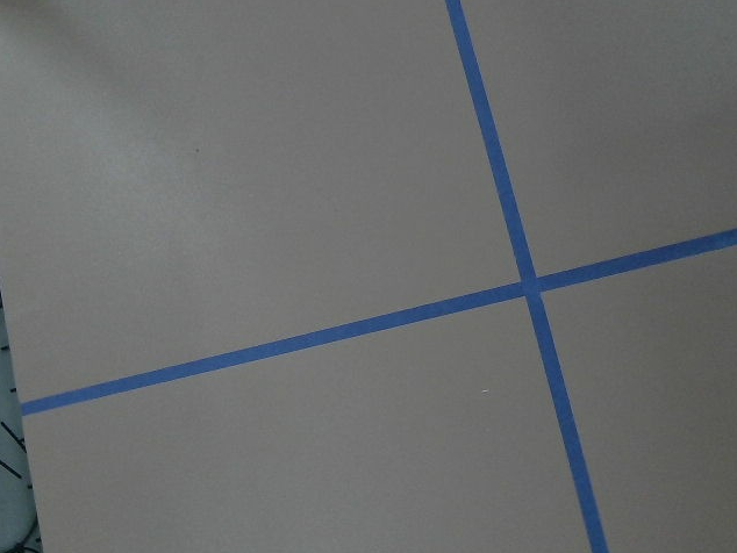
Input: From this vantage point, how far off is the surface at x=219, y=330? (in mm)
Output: about 395 mm
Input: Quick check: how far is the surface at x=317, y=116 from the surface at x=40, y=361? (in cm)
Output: about 28.7 cm
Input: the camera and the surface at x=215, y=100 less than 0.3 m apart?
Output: no
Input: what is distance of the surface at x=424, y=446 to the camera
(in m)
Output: about 0.362 m
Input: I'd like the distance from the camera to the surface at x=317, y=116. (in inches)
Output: about 15.4 in
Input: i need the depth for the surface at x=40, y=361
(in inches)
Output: about 16.6 in
